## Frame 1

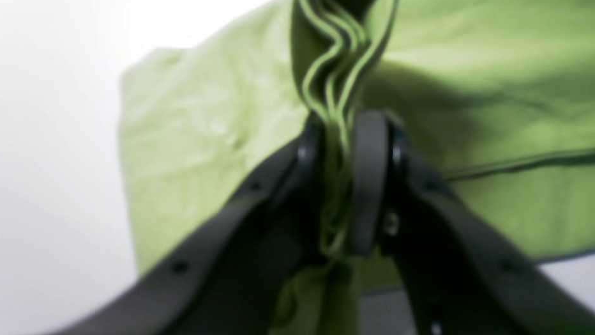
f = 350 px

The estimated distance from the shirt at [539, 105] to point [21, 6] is 0.30 metres.
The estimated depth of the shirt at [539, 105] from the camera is 0.13 metres.
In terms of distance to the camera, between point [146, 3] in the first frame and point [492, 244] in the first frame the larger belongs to point [146, 3] in the first frame.
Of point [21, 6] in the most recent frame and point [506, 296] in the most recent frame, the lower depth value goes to point [506, 296] in the most recent frame.
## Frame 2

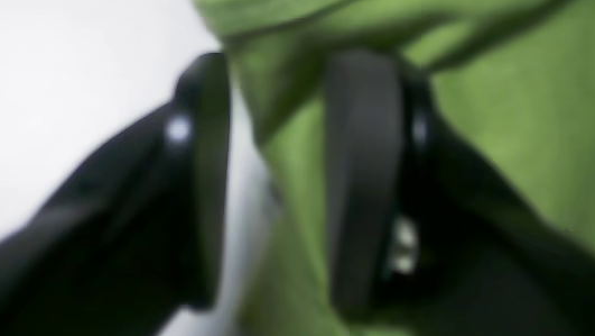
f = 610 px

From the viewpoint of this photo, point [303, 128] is 0.12 metres away.
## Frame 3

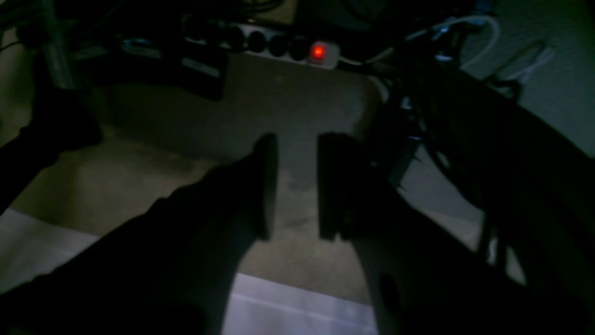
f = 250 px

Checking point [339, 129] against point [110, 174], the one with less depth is point [339, 129].
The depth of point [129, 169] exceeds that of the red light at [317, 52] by 0.32 metres.
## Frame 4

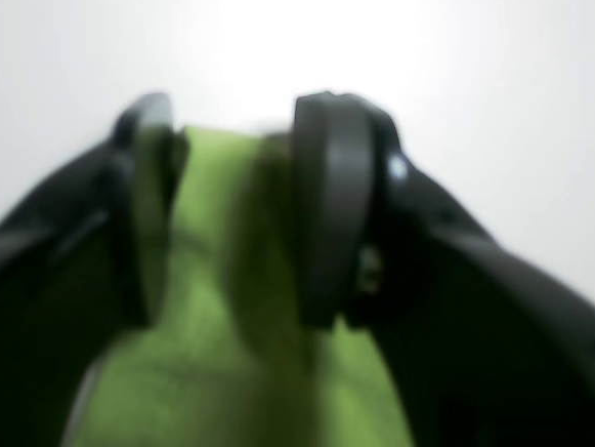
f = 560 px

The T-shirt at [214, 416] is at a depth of 0.11 metres.
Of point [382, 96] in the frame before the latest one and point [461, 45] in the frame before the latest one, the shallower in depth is point [461, 45] in the frame before the latest one.
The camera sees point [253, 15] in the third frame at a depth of 0.49 metres.
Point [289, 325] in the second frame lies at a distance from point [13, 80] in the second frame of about 0.07 metres.
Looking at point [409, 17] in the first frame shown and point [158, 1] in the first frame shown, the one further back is point [158, 1] in the first frame shown.
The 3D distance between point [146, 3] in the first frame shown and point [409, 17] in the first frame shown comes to 0.14 metres.
